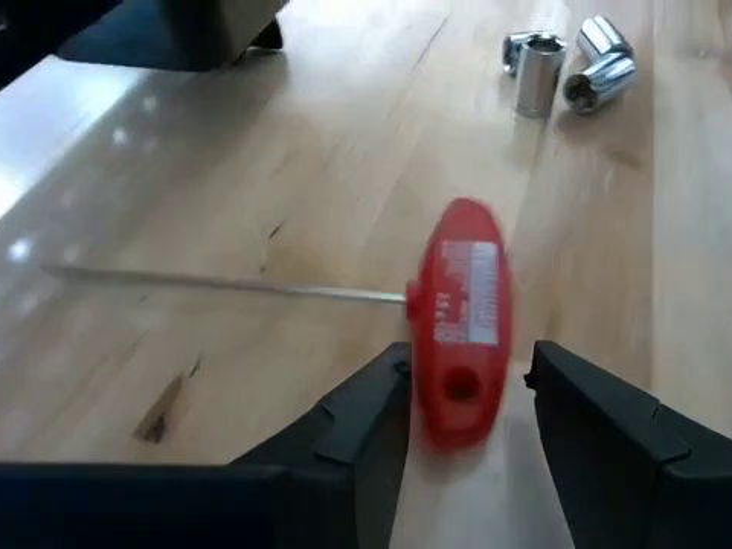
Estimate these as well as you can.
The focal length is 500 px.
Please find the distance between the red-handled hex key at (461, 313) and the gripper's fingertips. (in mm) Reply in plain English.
The gap is 14 mm.
